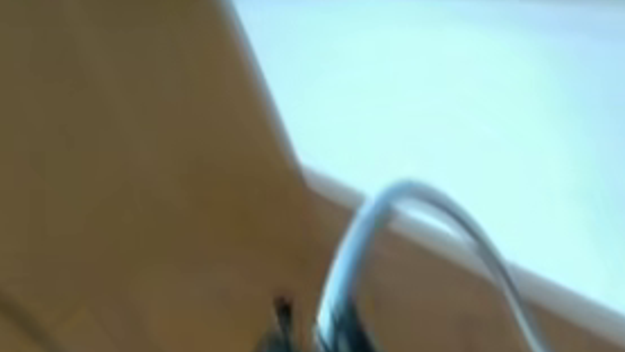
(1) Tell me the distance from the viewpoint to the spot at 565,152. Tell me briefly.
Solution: Maybe 26.6 in.
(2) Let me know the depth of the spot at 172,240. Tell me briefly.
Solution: Close to 46.7 in.
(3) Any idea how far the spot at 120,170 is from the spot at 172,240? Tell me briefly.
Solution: Roughly 5.9 in in a straight line.
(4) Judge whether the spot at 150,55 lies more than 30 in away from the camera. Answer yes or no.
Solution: Yes
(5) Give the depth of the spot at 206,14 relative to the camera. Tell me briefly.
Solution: 43.9 in.
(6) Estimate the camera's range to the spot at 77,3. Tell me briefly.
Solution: Maybe 40.3 in.
